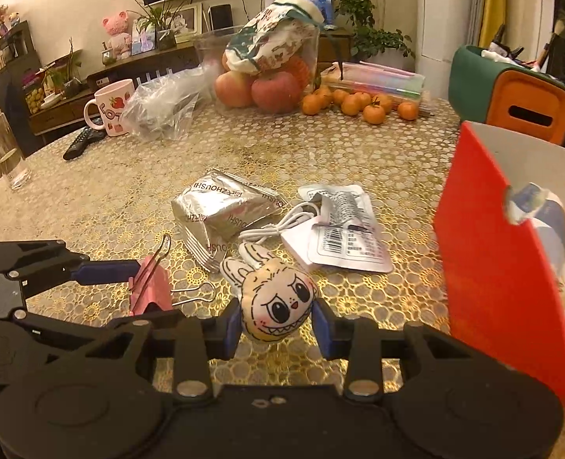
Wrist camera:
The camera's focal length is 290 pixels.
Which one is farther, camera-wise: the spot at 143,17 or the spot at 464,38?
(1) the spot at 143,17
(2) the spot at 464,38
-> 1
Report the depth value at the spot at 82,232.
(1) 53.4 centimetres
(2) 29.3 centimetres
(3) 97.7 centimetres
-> 2
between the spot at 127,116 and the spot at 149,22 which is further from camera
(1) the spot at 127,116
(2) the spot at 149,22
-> 2
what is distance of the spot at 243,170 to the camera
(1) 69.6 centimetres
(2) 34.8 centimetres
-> 2
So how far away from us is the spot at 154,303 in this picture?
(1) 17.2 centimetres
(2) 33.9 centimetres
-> 1
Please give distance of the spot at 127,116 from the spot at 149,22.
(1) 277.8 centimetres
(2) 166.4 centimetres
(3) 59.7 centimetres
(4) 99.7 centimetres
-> 2
